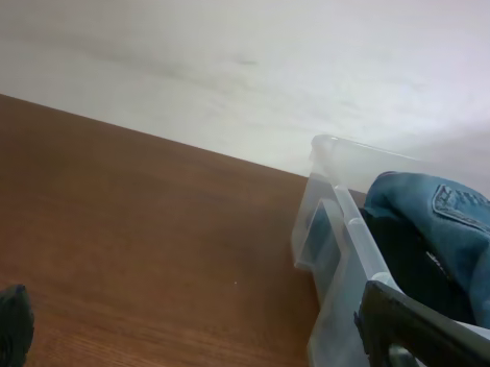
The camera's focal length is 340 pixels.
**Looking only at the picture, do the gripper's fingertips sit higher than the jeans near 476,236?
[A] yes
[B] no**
B

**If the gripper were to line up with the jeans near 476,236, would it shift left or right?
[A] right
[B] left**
A

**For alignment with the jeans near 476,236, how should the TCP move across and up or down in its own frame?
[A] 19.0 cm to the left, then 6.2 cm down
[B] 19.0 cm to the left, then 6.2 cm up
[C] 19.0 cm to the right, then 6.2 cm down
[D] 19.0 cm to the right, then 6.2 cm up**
C

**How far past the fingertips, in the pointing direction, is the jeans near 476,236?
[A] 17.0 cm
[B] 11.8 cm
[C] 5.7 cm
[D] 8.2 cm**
B

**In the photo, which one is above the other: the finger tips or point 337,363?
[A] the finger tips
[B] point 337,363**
A

